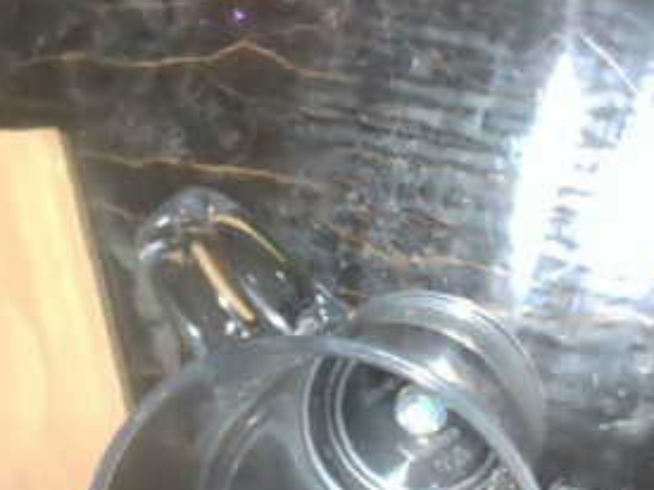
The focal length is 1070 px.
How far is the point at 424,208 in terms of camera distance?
1.280 ft

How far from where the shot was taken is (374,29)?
0.399 metres

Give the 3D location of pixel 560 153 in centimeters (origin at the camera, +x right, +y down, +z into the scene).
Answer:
(8.3, -3.2, 38.2)

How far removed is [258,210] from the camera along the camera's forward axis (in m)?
0.403

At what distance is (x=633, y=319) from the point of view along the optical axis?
0.372m

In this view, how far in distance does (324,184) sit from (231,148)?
0.039 meters

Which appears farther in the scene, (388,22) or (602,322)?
(388,22)

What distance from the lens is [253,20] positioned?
409 millimetres

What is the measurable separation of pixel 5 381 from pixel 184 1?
0.524ft

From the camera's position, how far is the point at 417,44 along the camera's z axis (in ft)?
1.297

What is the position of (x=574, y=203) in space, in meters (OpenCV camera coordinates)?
(0.087, -0.015, 0.379)

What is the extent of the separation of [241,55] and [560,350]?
161 millimetres

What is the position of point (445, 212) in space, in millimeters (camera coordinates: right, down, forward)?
(43, -12, 388)

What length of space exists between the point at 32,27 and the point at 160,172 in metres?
0.079

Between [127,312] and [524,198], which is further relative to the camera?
[127,312]

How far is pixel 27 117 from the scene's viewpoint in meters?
0.425

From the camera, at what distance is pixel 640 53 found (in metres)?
0.379

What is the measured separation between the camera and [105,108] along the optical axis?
1.375ft

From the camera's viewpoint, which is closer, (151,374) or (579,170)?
(579,170)

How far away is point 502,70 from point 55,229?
177mm

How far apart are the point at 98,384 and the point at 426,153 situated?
0.492 ft
